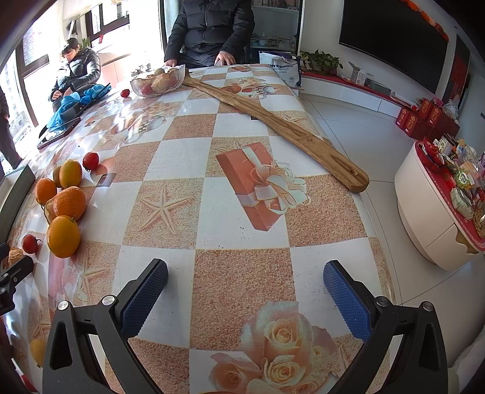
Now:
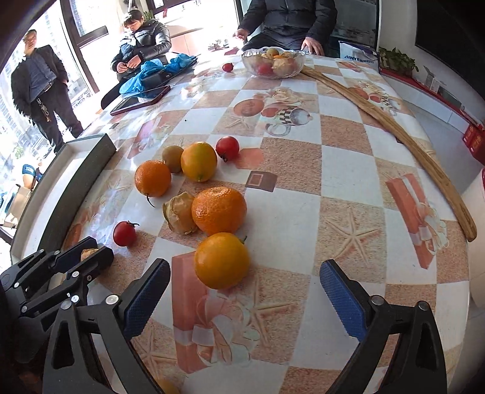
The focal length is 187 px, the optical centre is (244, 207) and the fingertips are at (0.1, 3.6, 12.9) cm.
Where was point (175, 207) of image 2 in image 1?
[48, 208]
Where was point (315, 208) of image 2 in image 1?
[135, 191]
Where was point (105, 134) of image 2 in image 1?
[27, 165]
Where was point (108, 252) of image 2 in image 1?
[28, 260]
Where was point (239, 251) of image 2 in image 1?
[69, 229]
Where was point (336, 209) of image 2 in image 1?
[152, 188]
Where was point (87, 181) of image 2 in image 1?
[16, 206]
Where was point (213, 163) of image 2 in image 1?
[77, 174]
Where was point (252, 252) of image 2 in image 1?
[87, 232]
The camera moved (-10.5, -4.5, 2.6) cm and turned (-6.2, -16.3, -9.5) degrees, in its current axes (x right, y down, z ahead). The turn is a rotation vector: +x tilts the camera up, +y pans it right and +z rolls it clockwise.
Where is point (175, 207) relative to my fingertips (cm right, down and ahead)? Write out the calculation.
In image 1: (48, 208)
Lens distortion: too large to triangulate
Estimated depth ≈ 12.9 cm
Right of the camera ≈ -5.0 cm
Down from the camera ≈ 0.1 cm
Offset = (right, down, depth) − fingertips = (-5.0, 0.1, 12.9) − (0.1, 3.6, 12.9) = (-5.1, -3.5, 0.0) cm
Between the fingers? no
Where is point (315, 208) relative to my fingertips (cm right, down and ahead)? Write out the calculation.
In image 1: (135, 191)
Lens distortion: too large to triangulate
Estimated depth ≈ 14.2 cm
Right of the camera ≈ 5.7 cm
Down from the camera ≈ 0.1 cm
Offset = (right, down, depth) − fingertips = (5.7, 0.1, 14.2) − (0.1, 3.6, 12.9) = (5.6, -3.5, 1.3) cm
Between the fingers? no
